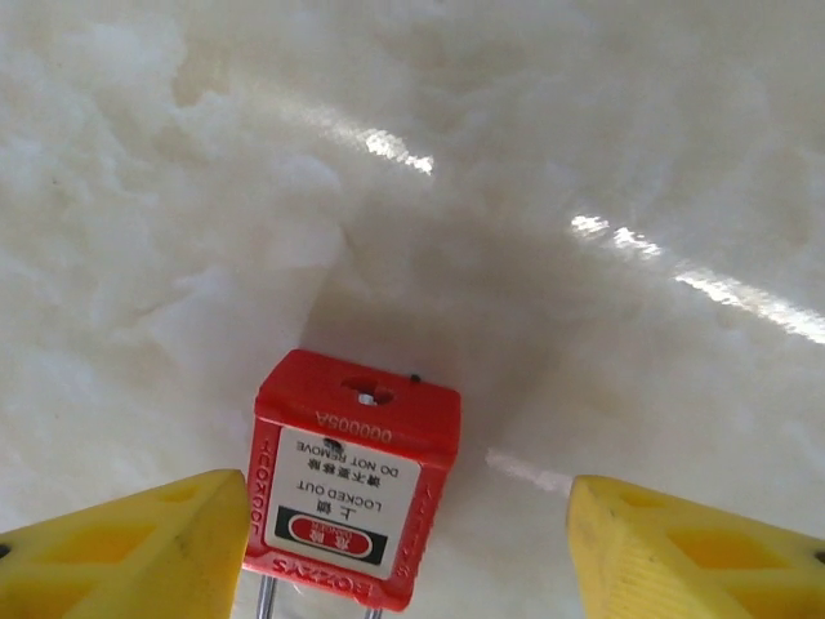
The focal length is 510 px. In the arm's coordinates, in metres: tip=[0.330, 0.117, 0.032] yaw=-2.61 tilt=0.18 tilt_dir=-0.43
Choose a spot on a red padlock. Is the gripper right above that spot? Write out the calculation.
Red padlock: pixel (356, 441)
Where the gripper would land: (409, 491)
Offset right in the image ≈ -0.010 m
Offset up in the image ≈ 0.011 m
Image right, in the arm's axes = (cos(yaw), sin(yaw)) = (cos(-2.61), sin(-2.61)) = (-0.862, -0.507)
Image up, in the arm's axes = (-sin(yaw), cos(yaw)) = (0.507, -0.862)
Move = offset right × image right + offset up × image up = -0.010 × (-0.862, -0.507) + 0.011 × (0.507, -0.862) = (0.014, -0.004) m
New position = tip + move = (0.330, 0.117) + (0.014, -0.004) = (0.344, 0.113) m
Length of the move = √(0.014² + (-0.004)²) = 0.015 m
Lined up (within 0.02 m)? 0.015 < 0.02, so yes
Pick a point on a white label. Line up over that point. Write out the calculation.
White label: pixel (342, 495)
Where the gripper would land: (409, 491)
Offset right in the image ≈ -0.013 m
Offset up in the image ≈ -0.002 m
Image right, in the arm's axes = (cos(yaw), sin(yaw)) = (cos(-2.61), sin(-2.61)) = (-0.862, -0.507)
Image up, in the arm's axes = (-sin(yaw), cos(yaw)) = (0.507, -0.862)
Move = offset right × image right + offset up × image up = -0.013 × (-0.862, -0.507) + (-0.002) × (0.507, -0.862) = (0.010, 0.008) m
New position = tip + move = (0.330, 0.117) + (0.010, 0.008) = (0.340, 0.125) m
Length of the move = √(0.010² + 0.008²) = 0.013 m
Already lined up (within 0.02 m)? 0.013 < 0.02, so yes
